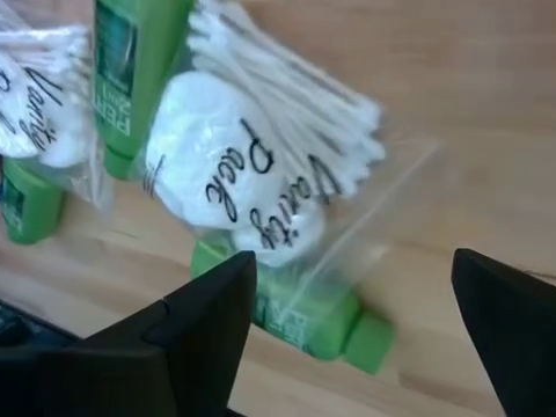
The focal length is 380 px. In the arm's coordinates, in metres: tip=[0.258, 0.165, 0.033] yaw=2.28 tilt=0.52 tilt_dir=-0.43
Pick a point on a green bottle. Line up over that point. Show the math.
Green bottle: pixel (305, 315)
Where the gripper would land: (408, 203)
Error right in the picture: about -0.030 m
Error up in the picture: about -0.048 m
Picture right, in the arm's axes = (cos(yaw), sin(yaw)) = (cos(2.28), sin(2.28)) = (-0.651, 0.759)
Picture up, in the arm's axes = (-sin(yaw), cos(yaw)) = (-0.759, -0.651)
Move = error right * picture right + error up * picture up = -0.030 * (-0.651, 0.759) + (-0.048) * (-0.759, -0.651) = (0.056, 0.008) m
Target = tip + move = (0.258, 0.165) + (0.056, 0.008) = (0.314, 0.173) m
Distance to move = sqrt(0.056^2 + 0.008^2) = 0.057 m
Lined up to begin with (within 0.02 m)? 0.057 >= 0.02, so no
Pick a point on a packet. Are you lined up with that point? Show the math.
Packet: pixel (248, 174)
Where the gripper would land: (408, 203)
Error right in the picture: about -0.053 m
Error up in the picture: about 0.010 m
Picture right, in the arm's axes = (cos(yaw), sin(yaw)) = (cos(2.28), sin(2.28)) = (-0.651, 0.759)
Picture up, in the arm's axes = (-sin(yaw), cos(yaw)) = (-0.759, -0.651)
Move = error right * picture right + error up * picture up = -0.053 * (-0.651, 0.759) + 0.010 * (-0.759, -0.651) = (0.027, -0.047) m
Target = tip + move = (0.258, 0.165) + (0.027, -0.047) = (0.285, 0.118) m
Distance to move = sqrt(0.027^2 + (-0.047)^2) = 0.054 m
Lined up (within 0.02 m)? 0.054 >= 0.02, so no
